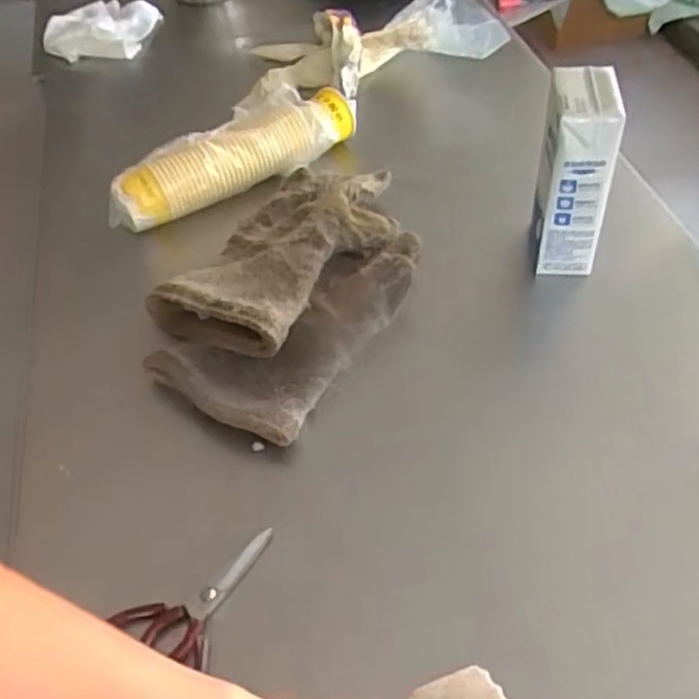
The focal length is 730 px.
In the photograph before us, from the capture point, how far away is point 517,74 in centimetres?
106.9

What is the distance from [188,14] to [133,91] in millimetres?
223

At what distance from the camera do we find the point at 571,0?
7.721ft

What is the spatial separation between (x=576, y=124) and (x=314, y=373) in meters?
0.336

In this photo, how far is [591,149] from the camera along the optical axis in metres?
0.679

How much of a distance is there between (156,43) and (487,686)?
4.405 feet

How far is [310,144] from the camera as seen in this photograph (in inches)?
36.95

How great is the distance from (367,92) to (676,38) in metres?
1.812

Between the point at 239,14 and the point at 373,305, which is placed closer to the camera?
the point at 373,305

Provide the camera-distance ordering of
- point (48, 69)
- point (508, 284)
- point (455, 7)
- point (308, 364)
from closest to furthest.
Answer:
point (308, 364) < point (508, 284) < point (455, 7) < point (48, 69)

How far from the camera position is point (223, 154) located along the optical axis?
894 mm

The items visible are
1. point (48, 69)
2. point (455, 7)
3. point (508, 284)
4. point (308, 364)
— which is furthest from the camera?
point (48, 69)

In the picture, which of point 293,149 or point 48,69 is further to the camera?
point 48,69

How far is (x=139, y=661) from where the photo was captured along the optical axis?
382mm

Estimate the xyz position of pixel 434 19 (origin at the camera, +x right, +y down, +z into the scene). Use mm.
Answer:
(121, -469, 1038)

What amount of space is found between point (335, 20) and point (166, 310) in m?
0.597

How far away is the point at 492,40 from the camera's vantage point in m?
1.043

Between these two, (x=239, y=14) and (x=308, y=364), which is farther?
(x=239, y=14)

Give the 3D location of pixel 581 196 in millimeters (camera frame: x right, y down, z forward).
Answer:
(229, -151, 722)

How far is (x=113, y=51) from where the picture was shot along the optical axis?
125.7 cm

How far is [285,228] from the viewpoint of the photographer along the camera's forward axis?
32.58 inches

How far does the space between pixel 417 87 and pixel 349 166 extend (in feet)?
0.634

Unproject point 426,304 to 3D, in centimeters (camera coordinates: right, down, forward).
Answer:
(9.6, -5.6, 90.9)
